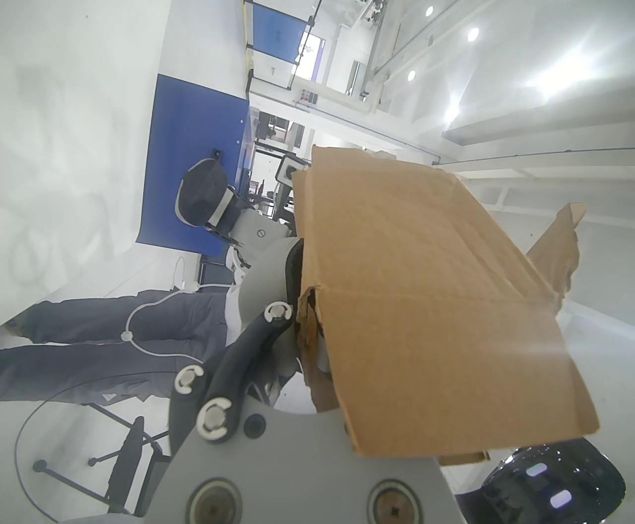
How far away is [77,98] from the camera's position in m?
0.264

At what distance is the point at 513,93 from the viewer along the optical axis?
3588 millimetres

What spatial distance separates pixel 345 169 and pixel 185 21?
288.3 cm

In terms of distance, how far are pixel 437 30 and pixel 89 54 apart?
19.915 feet

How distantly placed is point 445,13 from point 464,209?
6.094 m

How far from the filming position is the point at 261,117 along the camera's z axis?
579.4cm

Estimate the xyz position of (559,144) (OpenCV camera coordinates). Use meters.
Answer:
(3.897, -1.817, 3.329)

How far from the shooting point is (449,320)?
72mm

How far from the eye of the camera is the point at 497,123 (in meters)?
4.090

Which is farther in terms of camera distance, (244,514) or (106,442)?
(106,442)

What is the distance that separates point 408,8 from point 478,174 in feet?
12.686

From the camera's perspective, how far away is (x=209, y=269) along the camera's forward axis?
4554mm

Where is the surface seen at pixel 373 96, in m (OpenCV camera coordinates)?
(1.599, -4.072, 5.679)

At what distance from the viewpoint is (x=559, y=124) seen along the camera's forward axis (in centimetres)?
321.0

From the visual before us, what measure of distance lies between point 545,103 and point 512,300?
17.521 ft

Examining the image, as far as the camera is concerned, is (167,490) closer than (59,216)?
Yes

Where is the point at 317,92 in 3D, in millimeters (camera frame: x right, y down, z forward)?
(204, -3784, 5186)

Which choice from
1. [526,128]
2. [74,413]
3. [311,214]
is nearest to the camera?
[311,214]

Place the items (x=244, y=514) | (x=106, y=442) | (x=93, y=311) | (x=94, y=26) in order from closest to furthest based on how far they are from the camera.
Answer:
(x=244, y=514)
(x=94, y=26)
(x=93, y=311)
(x=106, y=442)

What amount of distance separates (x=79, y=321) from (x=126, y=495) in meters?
1.230

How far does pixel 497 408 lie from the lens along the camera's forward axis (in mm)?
58

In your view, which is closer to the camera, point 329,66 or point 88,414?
point 88,414

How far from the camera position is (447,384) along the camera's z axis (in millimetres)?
61
